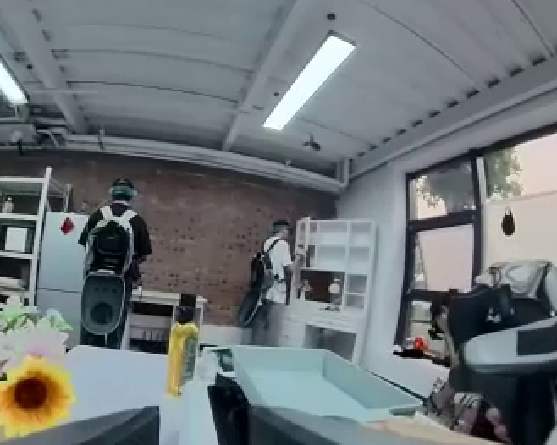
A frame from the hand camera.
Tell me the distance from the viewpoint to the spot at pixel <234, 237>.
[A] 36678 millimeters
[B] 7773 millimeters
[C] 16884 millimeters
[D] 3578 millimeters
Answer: [D] 3578 millimeters
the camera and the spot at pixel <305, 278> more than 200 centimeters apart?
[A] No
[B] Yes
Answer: [B] Yes
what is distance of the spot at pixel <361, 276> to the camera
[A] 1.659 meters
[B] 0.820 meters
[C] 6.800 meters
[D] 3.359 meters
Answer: [D] 3.359 meters
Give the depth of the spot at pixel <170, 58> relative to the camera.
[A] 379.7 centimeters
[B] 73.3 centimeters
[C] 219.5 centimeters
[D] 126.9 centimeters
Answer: [C] 219.5 centimeters
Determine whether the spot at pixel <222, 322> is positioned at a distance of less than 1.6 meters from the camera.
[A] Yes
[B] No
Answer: [B] No
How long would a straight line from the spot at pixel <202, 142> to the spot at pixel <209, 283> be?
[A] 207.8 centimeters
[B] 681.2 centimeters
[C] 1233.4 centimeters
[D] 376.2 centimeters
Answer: [A] 207.8 centimeters
